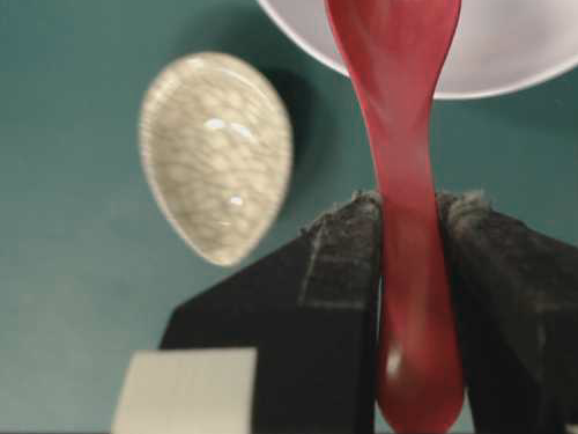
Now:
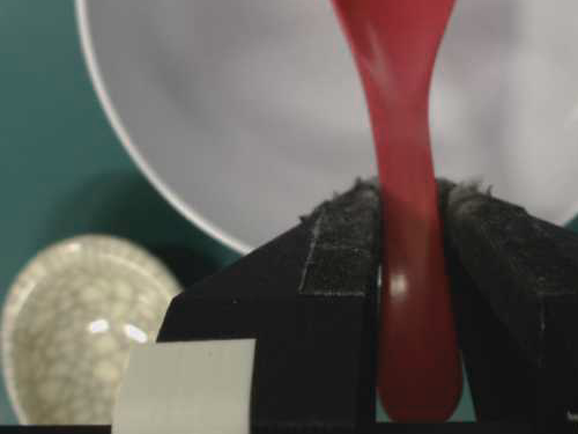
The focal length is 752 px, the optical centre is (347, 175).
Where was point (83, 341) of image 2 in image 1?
[201, 138]
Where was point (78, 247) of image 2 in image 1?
[201, 61]
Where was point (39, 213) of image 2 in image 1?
[171, 31]
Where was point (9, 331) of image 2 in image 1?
[147, 123]
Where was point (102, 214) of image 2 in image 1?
[221, 36]
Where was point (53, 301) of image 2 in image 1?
[180, 102]
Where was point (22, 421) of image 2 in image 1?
[157, 197]
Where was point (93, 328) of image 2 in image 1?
[210, 127]
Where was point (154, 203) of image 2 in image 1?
[263, 30]
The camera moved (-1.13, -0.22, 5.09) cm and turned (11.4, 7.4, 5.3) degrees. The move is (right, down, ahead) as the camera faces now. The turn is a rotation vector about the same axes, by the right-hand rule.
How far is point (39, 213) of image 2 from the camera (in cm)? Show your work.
Same point in image 1: (171, 31)
Lens distortion: small
With the camera's turn undone = (171, 31) rotated by (-11.4, -7.4, -5.3) degrees = (62, 201)
Shift in x = 62 - 39 = 23 px
Pixels from centre = 62 - 347 = -285 px
Depth = (focal length * move right - pixels from centre * move ahead) / shift = (752 * (-1.13) - (-285) * 5.09) / 23 = (-849.76 - (-1450.65)) / 23 = 600.89 / 23 = 26.1 cm
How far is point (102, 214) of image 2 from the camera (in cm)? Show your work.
Same point in image 1: (221, 36)
Lens distortion: small
With the camera's turn undone = (221, 36) rotated by (-11.4, -7.4, -5.3) degrees = (115, 202)
Shift in x = 115 - 102 = 13 px
Pixels from centre = 115 - 347 = -232 px
Depth = (focal length * move right - pixels from centre * move ahead) / shift = (752 * (-1.13) - (-232) * 5.09) / 13 = (-849.76 - (-1180.88)) / 13 = 331.12 / 13 = 25.5 cm
